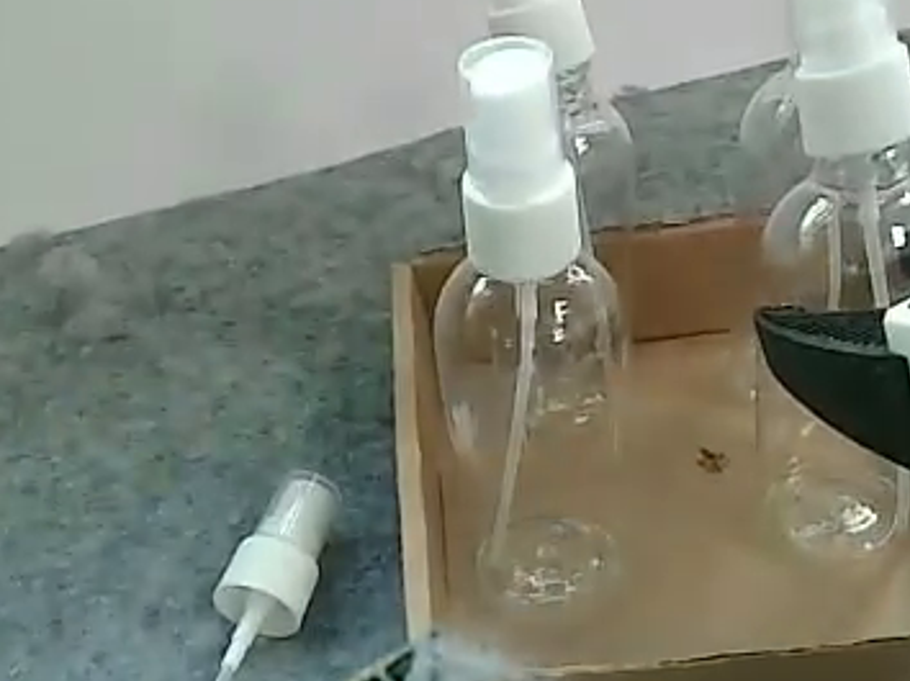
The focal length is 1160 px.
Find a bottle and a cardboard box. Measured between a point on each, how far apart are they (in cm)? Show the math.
Bottle: at (530, 319), depth ≈ 23.0 cm
Cardboard box: at (638, 679), depth ≈ 23.2 cm
Gap in the image plane ≈ 7.5 cm
Depth gap = 23.2 − 23.0 = 0.2 cm
Total distance = √(gap in the image plane² + depth gap²) = √(7.5² + 0.2²) = 7.5 cm
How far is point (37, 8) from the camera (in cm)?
38.7
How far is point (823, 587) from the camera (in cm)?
29.1
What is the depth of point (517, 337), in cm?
23.4
